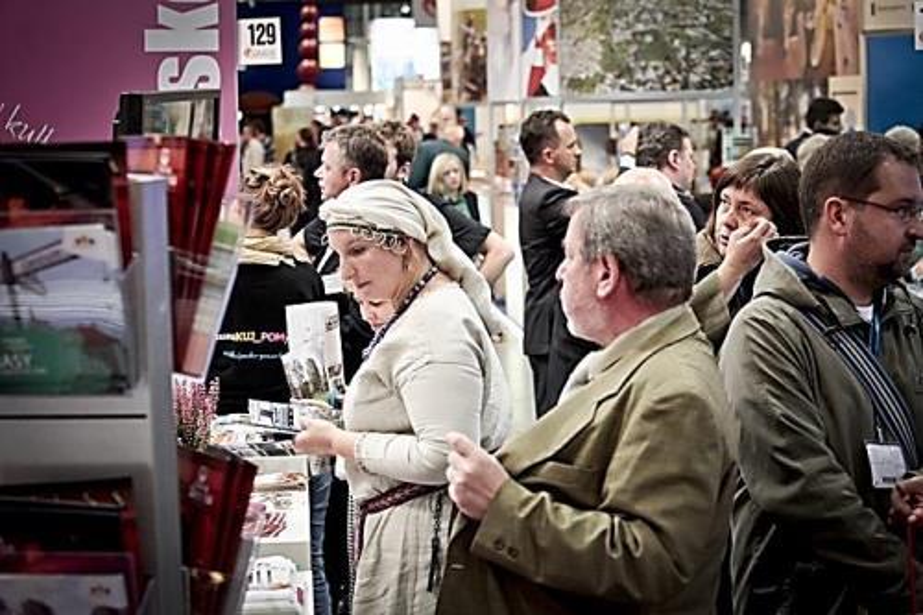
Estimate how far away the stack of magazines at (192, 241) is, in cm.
350.7
